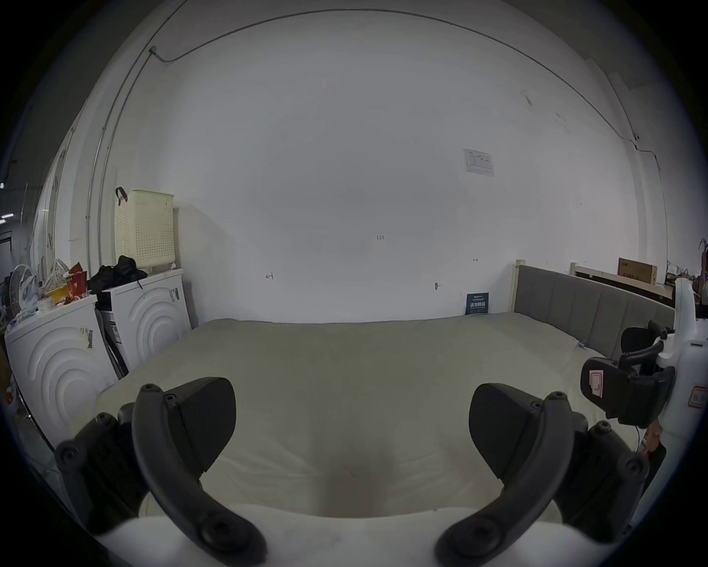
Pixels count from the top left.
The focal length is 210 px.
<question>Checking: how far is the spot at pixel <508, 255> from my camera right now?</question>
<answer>115.4 centimeters.</answer>
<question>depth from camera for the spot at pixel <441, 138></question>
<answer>100.5 centimeters.</answer>
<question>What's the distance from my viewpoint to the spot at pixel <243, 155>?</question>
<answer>99.8 centimeters.</answer>
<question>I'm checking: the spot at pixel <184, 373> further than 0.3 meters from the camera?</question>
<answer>Yes.</answer>
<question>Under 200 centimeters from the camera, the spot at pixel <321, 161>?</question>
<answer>Yes.</answer>
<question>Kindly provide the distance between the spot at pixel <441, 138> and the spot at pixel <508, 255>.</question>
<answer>87.0 centimeters.</answer>
